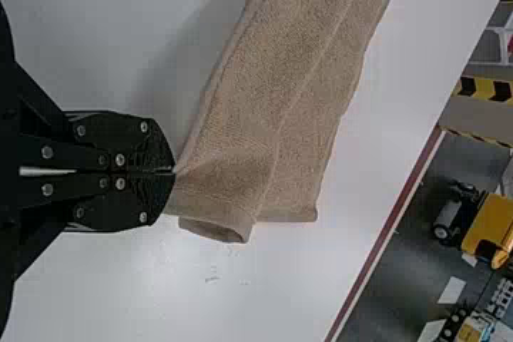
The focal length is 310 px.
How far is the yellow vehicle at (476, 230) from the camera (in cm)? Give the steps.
Physical size ≈ 71.3 cm
Edges: (466, 252), (494, 194)
Size in the image = √((494 − 466)² + (252 − 194)²) = 64 px
Depth = focal length × physical size ÷ size in the image = 310 × 71.3 ÷ 64 = 345.4 cm
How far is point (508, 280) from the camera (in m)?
11.830
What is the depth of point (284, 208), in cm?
34.7
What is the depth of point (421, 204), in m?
3.168
